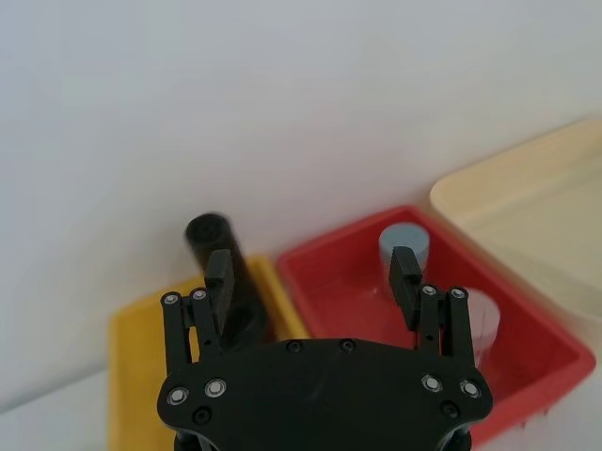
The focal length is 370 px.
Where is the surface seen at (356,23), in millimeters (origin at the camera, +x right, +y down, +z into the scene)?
(50, -183, 331)

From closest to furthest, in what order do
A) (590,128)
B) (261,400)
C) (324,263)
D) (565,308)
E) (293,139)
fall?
1. (261,400)
2. (565,308)
3. (293,139)
4. (324,263)
5. (590,128)

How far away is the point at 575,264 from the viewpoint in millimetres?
420

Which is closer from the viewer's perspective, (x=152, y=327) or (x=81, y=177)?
(x=81, y=177)

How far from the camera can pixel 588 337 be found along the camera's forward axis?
0.297m

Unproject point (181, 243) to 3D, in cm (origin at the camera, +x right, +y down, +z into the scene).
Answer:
(-11.9, 1.7, 37.0)

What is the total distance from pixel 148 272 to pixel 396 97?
0.312 metres

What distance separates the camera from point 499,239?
0.476 meters

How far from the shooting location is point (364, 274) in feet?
1.499

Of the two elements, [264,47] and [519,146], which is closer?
[264,47]

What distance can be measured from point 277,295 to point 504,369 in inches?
8.74

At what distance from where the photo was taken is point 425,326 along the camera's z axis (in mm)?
139

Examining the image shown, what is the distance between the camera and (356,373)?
0.352 feet

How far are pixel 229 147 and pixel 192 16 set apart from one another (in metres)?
0.108

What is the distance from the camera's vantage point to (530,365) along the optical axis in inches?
12.67

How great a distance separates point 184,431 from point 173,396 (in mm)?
12

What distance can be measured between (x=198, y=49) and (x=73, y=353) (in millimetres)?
333

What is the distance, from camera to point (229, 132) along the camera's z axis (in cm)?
33.4

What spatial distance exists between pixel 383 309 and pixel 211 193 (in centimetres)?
22.7

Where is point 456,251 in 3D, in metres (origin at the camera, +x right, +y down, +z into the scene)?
(0.156, 0.024, 0.367)

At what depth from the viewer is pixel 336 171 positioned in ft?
1.321

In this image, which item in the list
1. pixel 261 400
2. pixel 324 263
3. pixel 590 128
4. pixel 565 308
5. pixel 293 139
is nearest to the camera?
pixel 261 400

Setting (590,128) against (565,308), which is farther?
(590,128)
